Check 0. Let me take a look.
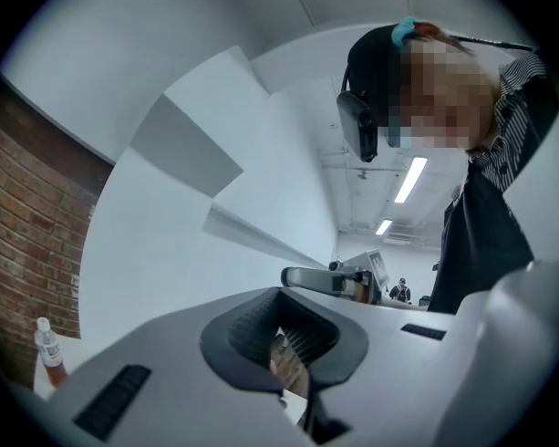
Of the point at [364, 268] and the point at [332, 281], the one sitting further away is the point at [364, 268].
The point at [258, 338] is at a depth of 7.7 cm.
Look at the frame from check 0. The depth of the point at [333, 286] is 17.5 cm.
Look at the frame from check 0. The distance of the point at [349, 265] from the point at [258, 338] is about 21.6 cm.
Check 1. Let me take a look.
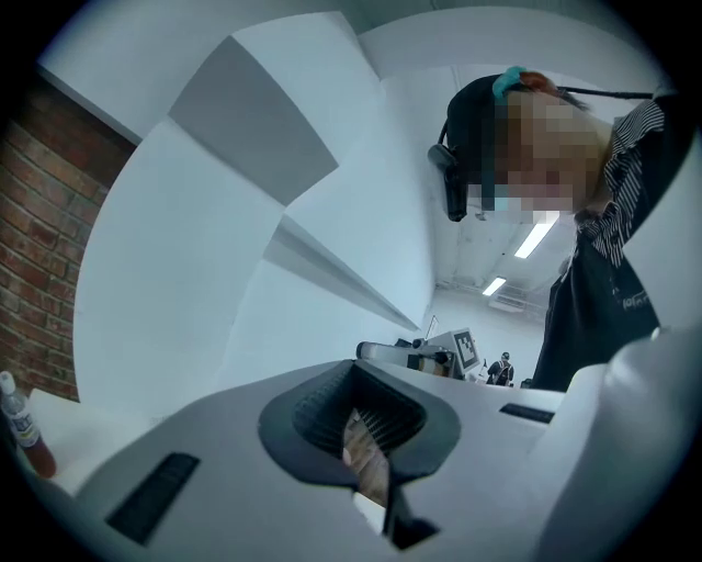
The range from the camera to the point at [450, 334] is 23.0 cm.
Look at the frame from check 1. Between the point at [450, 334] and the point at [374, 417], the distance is 20.5 cm.
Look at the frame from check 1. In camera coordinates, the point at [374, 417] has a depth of 8.1 cm.
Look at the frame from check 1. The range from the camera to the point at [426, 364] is 20.5 cm.
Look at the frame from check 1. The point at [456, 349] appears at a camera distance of 21.7 cm.
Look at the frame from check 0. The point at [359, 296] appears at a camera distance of 18.6 cm.
